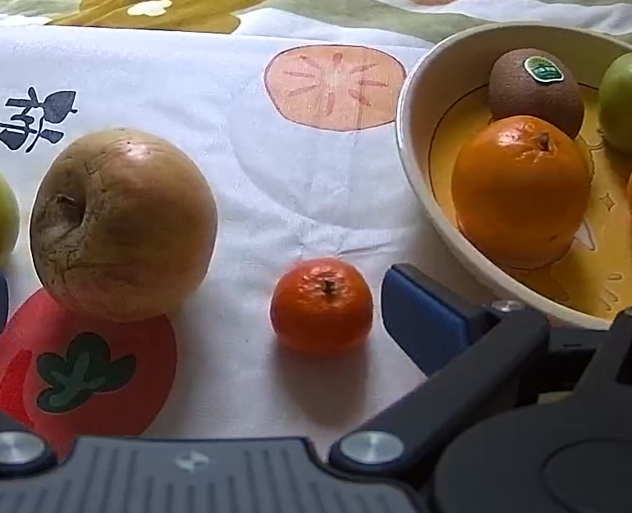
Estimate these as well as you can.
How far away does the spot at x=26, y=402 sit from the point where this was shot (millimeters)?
216 millimeters
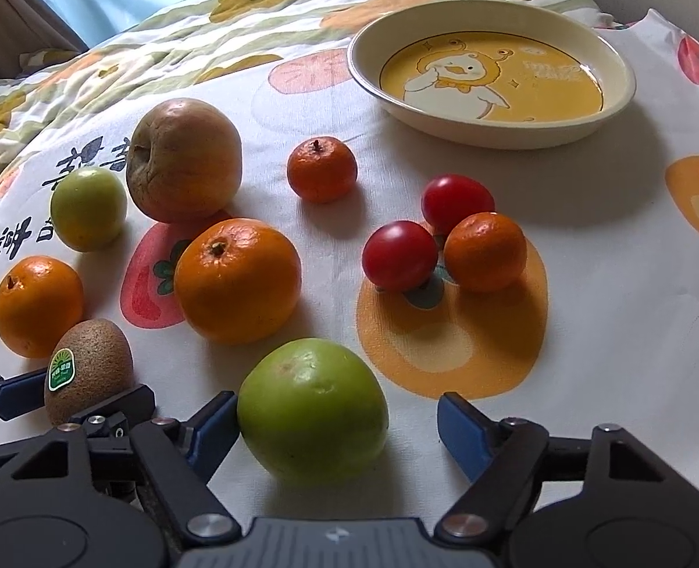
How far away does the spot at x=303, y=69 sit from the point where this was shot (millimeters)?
339 millimeters
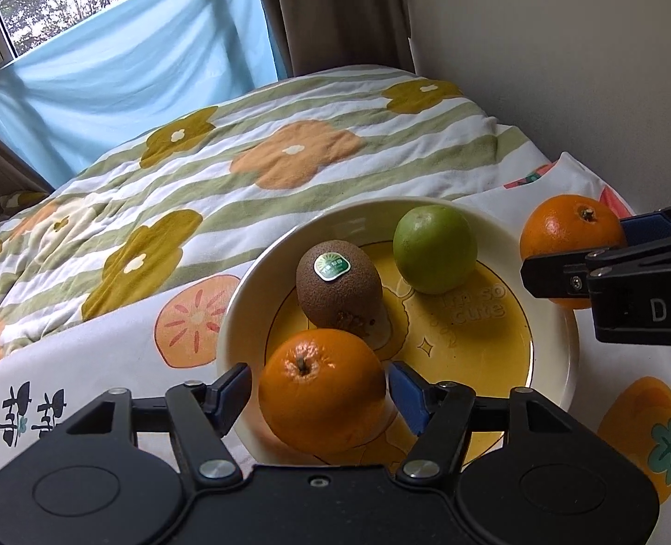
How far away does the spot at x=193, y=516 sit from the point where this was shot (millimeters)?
45 millimeters
